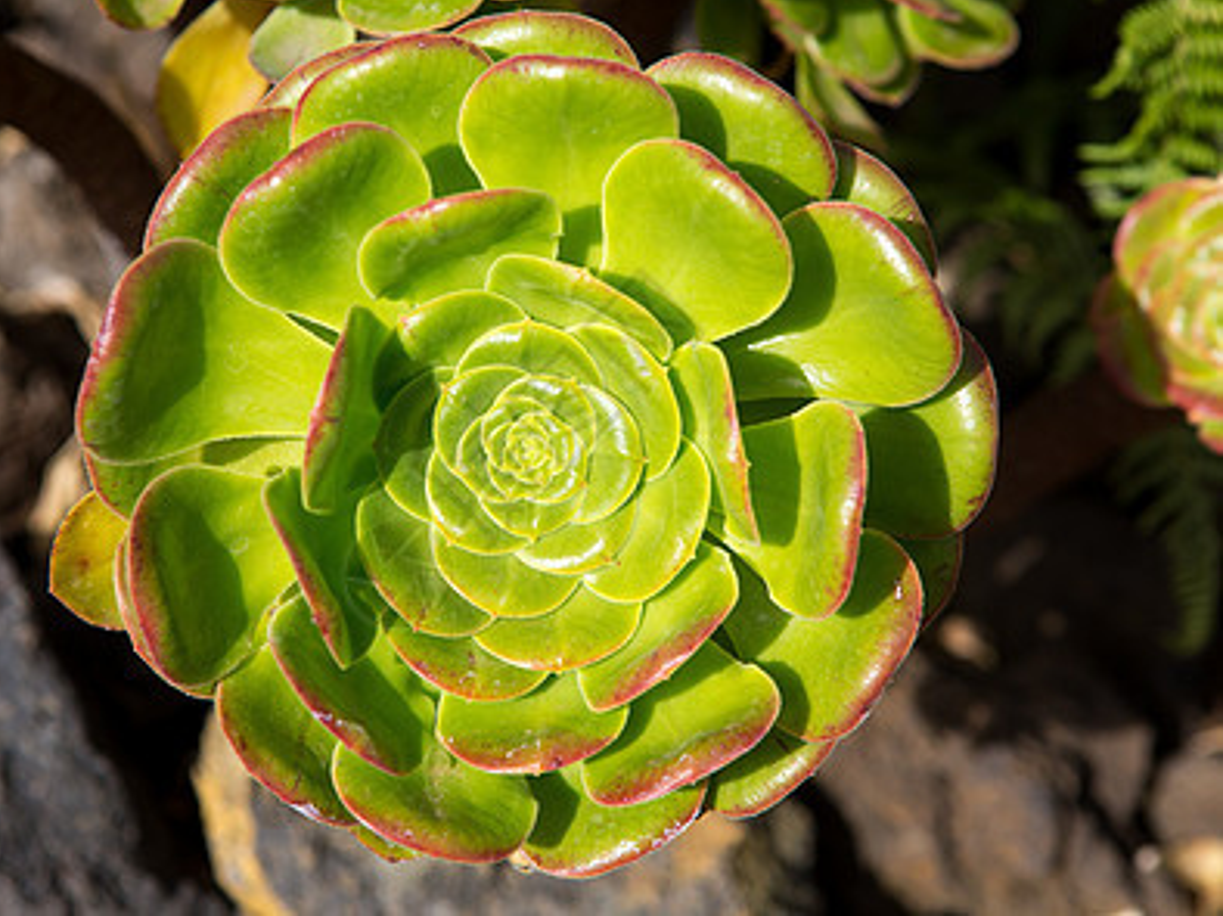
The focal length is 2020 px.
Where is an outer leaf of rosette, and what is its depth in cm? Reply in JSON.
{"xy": [194, 361], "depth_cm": 42.4}
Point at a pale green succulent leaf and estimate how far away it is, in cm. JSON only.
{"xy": [848, 318], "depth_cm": 43.4}
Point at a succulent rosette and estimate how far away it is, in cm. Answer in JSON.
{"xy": [529, 442], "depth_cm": 44.3}
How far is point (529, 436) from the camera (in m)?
0.44
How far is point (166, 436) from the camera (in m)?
0.42
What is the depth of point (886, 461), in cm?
44.7
